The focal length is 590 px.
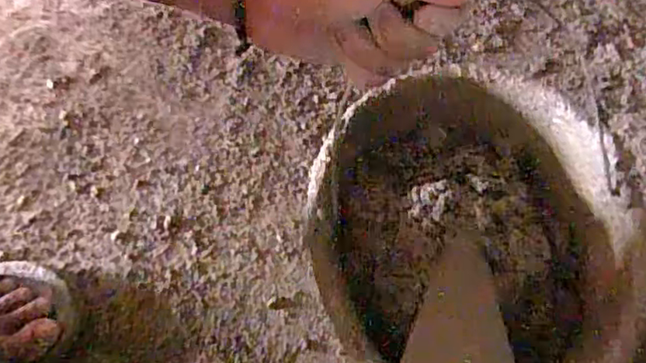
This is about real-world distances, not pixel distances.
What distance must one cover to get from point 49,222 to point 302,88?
29.9 centimetres

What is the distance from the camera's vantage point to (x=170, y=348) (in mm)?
537

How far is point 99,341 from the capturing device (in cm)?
53.4

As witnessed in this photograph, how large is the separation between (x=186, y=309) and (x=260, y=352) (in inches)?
3.15

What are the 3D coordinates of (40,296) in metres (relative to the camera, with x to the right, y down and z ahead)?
(-0.249, 0.101, 0.547)

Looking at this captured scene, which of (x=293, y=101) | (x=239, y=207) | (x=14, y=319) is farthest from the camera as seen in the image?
(x=293, y=101)

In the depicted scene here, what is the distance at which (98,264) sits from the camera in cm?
58.7

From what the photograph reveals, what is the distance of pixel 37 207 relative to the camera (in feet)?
2.06

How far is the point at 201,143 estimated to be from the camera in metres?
0.65

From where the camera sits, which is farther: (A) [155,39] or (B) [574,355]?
(A) [155,39]

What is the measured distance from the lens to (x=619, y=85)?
63.7cm

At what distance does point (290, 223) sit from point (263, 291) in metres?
0.07

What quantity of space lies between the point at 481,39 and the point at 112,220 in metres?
0.46

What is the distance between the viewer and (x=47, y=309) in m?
0.54

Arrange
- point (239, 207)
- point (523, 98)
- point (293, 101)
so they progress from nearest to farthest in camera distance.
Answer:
point (523, 98), point (239, 207), point (293, 101)

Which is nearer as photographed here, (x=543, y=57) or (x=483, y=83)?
(x=483, y=83)

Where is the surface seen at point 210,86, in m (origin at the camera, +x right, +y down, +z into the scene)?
(-0.130, -0.111, 0.692)

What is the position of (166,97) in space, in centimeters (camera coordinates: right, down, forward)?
(-17.9, -9.8, 69.1)

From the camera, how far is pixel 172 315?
1.813 ft

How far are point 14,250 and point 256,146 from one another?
0.26m

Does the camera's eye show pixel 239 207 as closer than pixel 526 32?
Yes

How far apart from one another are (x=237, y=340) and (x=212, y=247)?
97 millimetres

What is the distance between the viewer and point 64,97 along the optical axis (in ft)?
2.31
